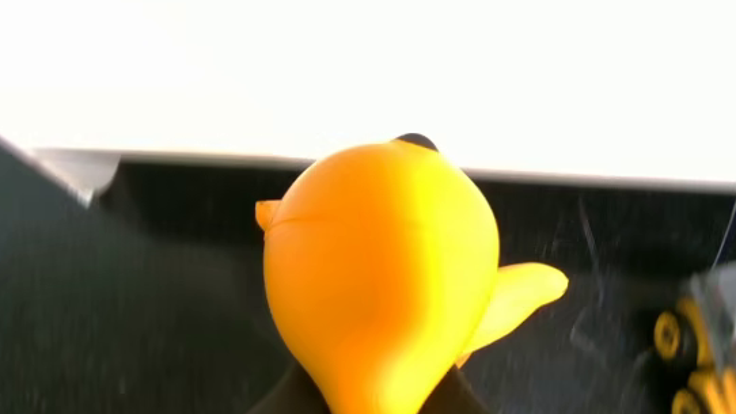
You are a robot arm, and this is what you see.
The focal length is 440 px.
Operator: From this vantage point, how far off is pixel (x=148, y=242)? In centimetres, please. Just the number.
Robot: 33.4
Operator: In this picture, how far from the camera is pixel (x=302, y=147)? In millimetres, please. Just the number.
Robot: 251
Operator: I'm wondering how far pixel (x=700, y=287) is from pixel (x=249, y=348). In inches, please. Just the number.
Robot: 10.6
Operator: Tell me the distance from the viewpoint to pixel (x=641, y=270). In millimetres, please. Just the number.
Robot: 301
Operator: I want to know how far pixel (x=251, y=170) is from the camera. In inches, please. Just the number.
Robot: 14.1
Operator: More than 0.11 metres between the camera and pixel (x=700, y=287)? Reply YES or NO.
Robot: YES
